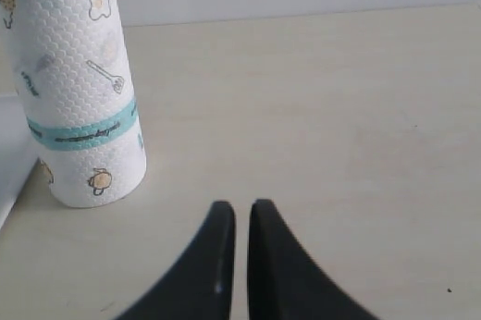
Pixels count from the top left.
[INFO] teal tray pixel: not in this picture
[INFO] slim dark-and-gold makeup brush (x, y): no slim dark-and-gold makeup brush visible
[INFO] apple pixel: no apple visible
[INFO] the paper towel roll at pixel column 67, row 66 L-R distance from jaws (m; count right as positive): -0.116
